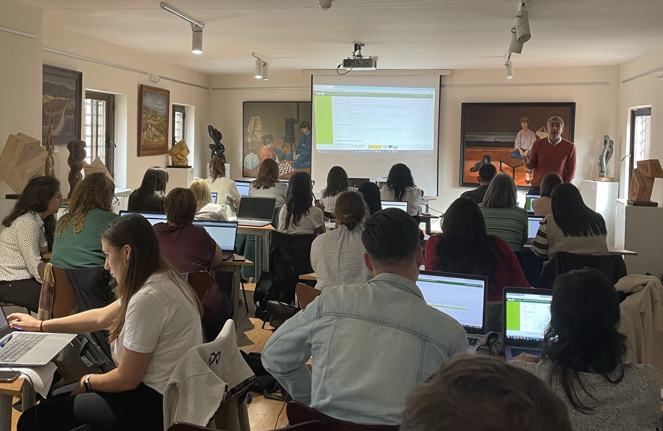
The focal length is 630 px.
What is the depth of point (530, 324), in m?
2.64
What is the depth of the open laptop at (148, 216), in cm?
499.2
